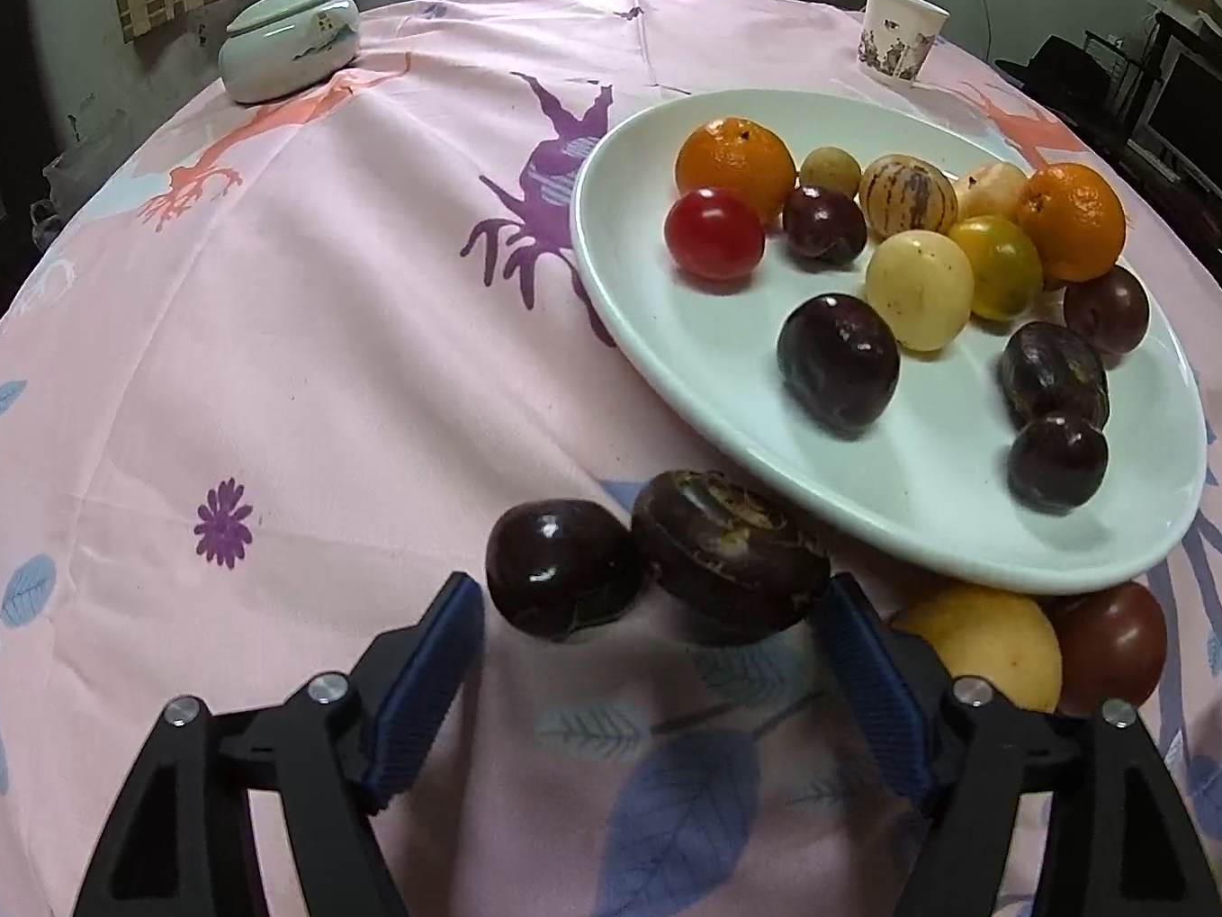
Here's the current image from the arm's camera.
- camera depth of the yellow fruit at (996, 634): 9 centimeters
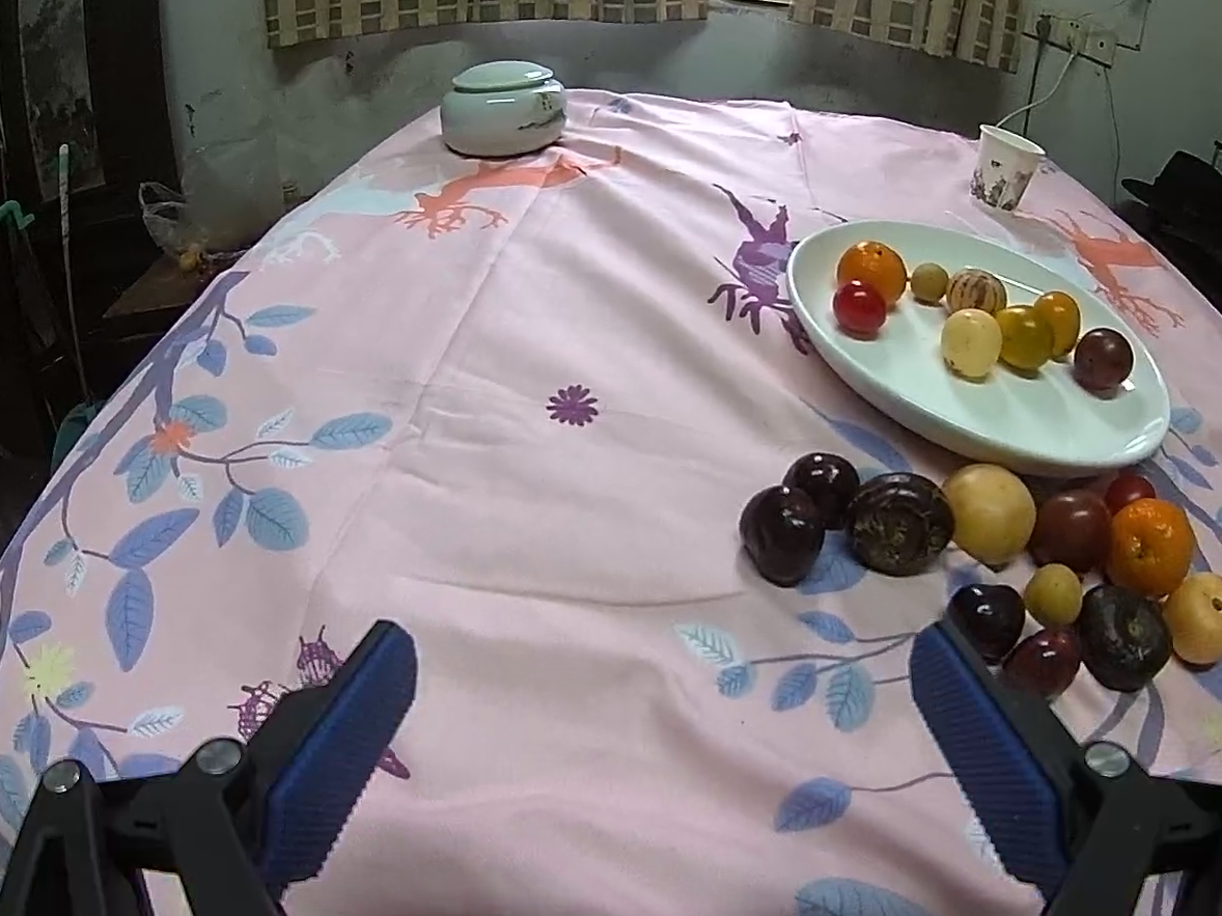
- camera depth of the white jar: 56 centimeters
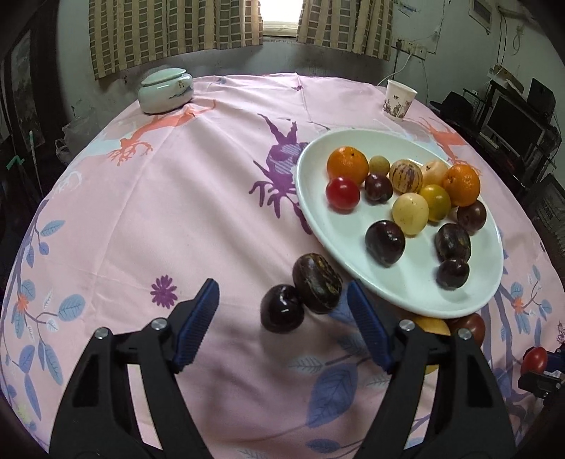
- camera depth of the paper cup: 35 centimeters
